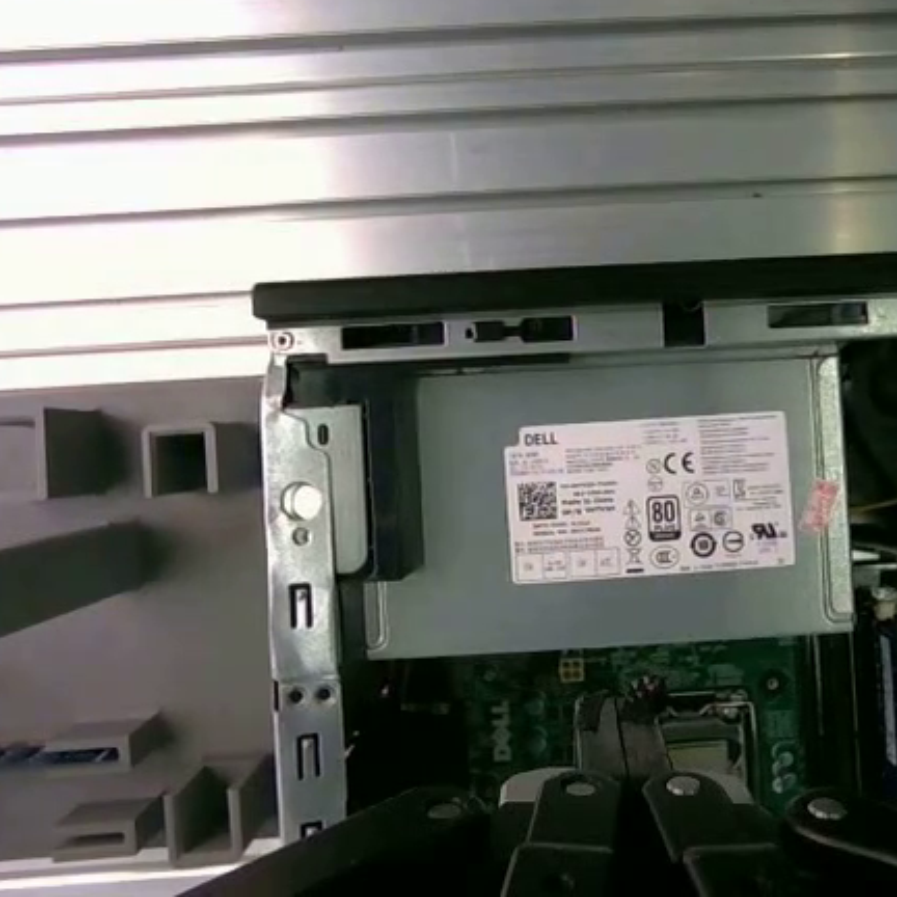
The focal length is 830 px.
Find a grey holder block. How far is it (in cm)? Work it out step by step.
Position in the image: (106, 829)
Edges: (105, 803), (110, 856)
Size in the image = sqrt((110 - 105)^2 + (856 - 803)^2) = 53 px
Actual size: about 2.2 cm
Distance = focal length * actual size / size in the image = 830 * 2.2 / 53 = 34.5 cm
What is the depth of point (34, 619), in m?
0.294
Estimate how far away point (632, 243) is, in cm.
38.6
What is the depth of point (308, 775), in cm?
20.6
